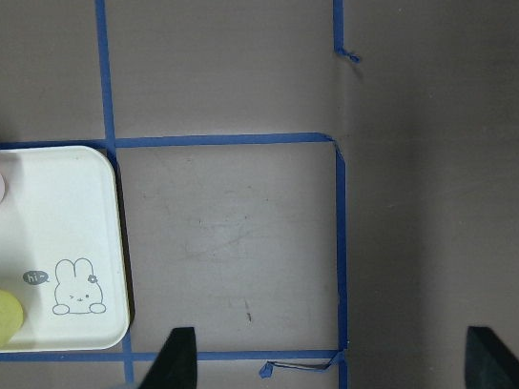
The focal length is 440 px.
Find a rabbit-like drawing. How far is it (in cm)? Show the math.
Position in the image: (79, 295)
Edges: (77, 259), (79, 313)
Size in pixels = √((79 - 77)² + (313 - 259)²) = 54 px
Actual size ≈ 6.1 cm
Distance = focal length × actual size / size in pixels = 440 × 6.1 / 54 = 49.7 cm
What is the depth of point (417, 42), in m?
0.444
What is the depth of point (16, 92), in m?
0.461
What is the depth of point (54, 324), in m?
0.492
